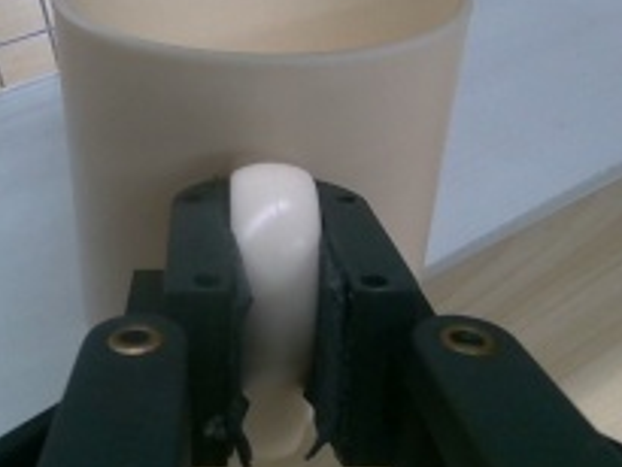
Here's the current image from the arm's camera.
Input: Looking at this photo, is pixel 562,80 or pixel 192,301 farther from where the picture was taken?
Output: pixel 562,80
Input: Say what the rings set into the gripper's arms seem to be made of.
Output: Brass-coloured metal
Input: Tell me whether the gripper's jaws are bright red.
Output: No, they're dark.
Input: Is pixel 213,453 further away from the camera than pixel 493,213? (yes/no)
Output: no
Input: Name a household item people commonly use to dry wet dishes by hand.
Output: A tea towel
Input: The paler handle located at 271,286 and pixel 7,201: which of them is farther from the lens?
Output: pixel 7,201
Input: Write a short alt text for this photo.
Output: A dark two-jawed gripper holds the handle of a cream-coloured mug.
